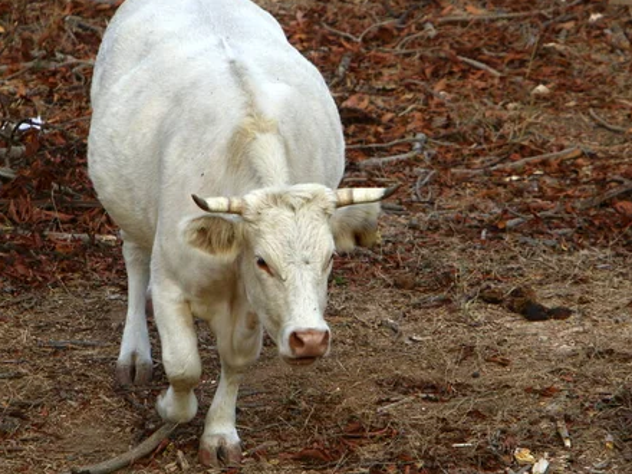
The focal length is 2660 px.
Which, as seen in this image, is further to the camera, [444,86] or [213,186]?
[444,86]

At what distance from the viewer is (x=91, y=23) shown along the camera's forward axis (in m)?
23.9

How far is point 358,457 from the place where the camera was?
1167 cm

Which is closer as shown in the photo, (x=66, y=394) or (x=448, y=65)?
(x=66, y=394)

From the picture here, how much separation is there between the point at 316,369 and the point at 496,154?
21.8 feet

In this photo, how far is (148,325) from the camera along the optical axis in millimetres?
15005

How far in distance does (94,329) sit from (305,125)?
11.2ft

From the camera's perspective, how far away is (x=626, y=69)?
22789mm

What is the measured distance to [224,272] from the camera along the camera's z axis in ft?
36.4

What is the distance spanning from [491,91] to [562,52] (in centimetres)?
147

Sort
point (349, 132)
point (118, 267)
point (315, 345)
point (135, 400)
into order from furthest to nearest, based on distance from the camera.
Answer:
point (349, 132)
point (118, 267)
point (135, 400)
point (315, 345)

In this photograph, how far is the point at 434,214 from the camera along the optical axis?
58.4 ft

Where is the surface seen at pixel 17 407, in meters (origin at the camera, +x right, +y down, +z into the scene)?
(-1.42, 0.81, 12.69)

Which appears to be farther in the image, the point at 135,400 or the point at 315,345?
the point at 135,400

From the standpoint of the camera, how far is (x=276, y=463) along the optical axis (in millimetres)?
11645

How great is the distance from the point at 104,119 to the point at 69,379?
132 cm

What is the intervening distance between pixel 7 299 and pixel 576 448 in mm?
4584

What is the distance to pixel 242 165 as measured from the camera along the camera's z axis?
428 inches

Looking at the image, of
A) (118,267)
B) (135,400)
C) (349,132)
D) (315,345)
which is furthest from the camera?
(349,132)

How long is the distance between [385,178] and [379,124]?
78.4 inches

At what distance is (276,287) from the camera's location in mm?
10328

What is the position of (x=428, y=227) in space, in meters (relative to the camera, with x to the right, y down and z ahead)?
(0.74, -0.06, 17.48)

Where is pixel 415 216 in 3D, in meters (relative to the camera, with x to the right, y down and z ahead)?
(0.67, -0.14, 17.79)
